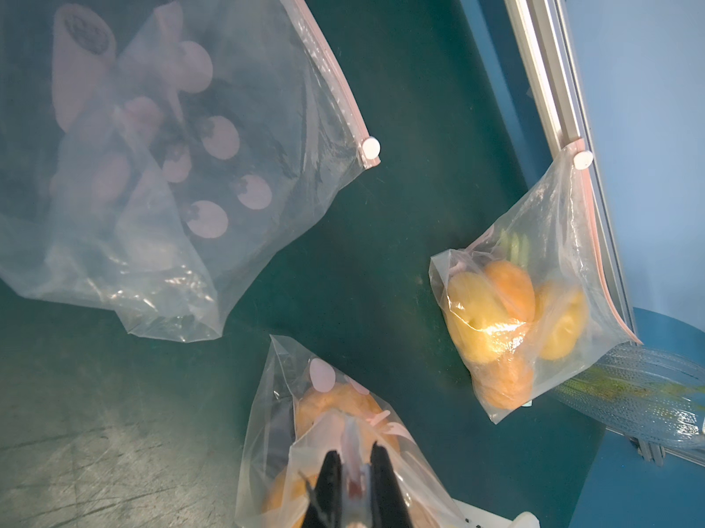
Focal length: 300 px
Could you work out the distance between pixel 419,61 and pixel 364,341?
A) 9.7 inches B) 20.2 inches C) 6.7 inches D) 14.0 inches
A)
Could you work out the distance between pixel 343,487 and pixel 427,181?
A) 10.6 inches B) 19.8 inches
A)
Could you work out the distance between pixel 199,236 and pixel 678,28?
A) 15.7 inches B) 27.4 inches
A)
